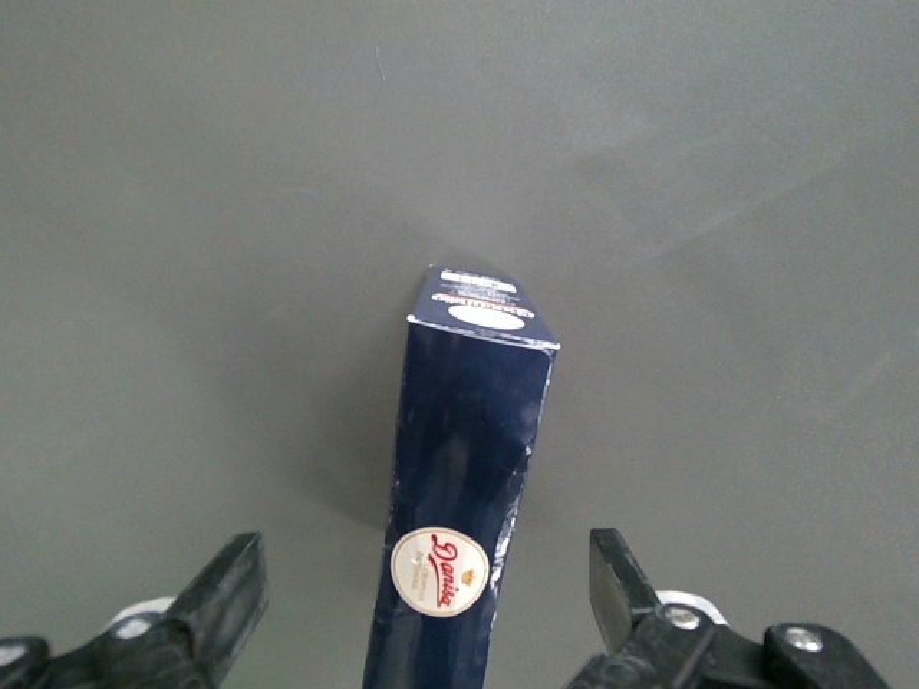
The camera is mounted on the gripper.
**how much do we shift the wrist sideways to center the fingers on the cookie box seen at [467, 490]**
right: 0.5 in

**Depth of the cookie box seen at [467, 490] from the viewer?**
6.3 in

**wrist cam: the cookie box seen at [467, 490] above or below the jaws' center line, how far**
up: 0.5 in

